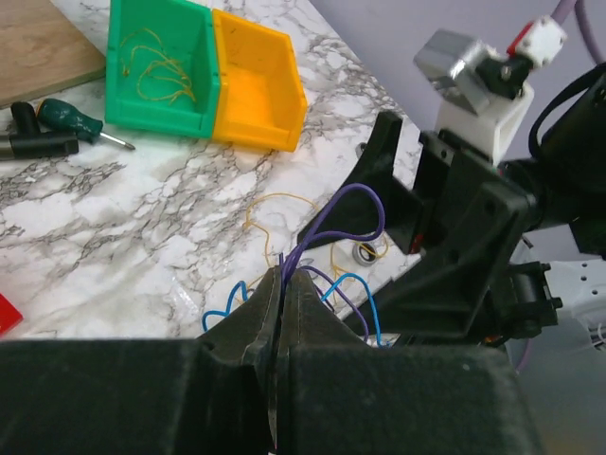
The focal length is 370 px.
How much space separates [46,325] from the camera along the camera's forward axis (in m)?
0.325

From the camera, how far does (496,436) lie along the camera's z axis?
2.8 cm

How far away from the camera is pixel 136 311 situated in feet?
1.195

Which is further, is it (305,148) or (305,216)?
(305,148)

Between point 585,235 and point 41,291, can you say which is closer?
point 585,235

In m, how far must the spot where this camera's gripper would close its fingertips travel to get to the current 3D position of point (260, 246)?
0.318

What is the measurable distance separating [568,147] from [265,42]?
1.489 feet

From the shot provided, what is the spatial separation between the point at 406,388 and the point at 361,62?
838mm

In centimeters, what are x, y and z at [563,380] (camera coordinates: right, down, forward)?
(43.1, 24.7, 61.1)

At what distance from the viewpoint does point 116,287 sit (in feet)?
1.198

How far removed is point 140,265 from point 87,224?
68 millimetres

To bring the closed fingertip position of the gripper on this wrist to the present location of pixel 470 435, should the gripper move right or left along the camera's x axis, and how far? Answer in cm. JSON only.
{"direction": "right", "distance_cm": 1.9}

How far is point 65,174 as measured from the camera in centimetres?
39.0

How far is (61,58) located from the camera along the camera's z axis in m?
0.433

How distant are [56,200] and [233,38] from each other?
1.081ft

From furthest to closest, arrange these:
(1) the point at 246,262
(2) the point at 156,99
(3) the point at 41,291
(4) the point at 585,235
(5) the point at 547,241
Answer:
(5) the point at 547,241, (2) the point at 156,99, (1) the point at 246,262, (3) the point at 41,291, (4) the point at 585,235

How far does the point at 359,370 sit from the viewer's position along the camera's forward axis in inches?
1.23

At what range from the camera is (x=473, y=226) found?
19.5 cm

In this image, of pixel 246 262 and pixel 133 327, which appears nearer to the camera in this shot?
pixel 133 327

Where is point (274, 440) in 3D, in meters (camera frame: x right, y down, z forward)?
(-0.006, 0.041, 0.073)

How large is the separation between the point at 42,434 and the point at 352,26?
880 millimetres

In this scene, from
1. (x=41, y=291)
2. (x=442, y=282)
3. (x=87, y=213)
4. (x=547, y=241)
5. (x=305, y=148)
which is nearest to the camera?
(x=442, y=282)

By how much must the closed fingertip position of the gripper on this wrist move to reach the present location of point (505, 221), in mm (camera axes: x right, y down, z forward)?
(105, -24, 34)

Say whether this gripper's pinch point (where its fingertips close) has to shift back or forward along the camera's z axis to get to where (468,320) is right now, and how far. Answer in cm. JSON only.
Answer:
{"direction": "forward", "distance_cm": 7.8}

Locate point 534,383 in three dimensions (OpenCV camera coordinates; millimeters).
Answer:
(362, 239, 580)

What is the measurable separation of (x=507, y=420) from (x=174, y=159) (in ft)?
1.568

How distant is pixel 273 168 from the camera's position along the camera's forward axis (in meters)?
0.529
